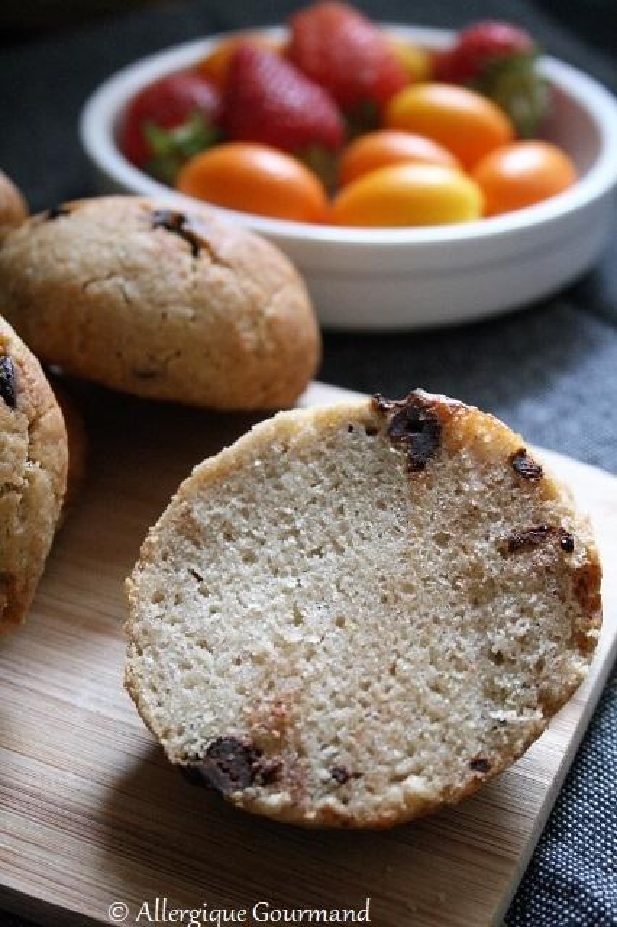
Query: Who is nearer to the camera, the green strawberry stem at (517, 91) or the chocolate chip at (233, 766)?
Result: chocolate chip
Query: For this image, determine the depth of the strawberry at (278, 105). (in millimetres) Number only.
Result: 456
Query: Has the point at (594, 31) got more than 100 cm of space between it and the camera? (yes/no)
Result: no
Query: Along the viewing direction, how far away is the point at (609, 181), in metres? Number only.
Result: 0.443
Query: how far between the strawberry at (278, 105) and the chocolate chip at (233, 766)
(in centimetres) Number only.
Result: 22.0
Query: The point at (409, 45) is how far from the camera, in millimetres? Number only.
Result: 506
